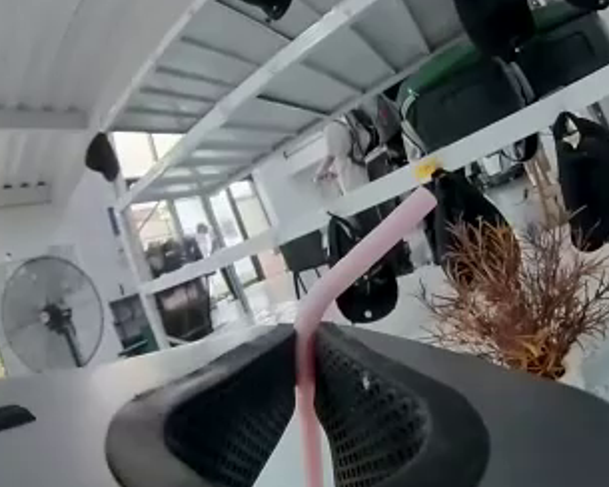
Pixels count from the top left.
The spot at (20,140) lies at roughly 2.33 metres from the camera.
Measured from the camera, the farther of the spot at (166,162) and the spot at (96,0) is the spot at (96,0).
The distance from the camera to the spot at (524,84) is 0.57 metres.
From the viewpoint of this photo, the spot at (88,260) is 3.83 metres away.
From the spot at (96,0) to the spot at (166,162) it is 1.56 metres.
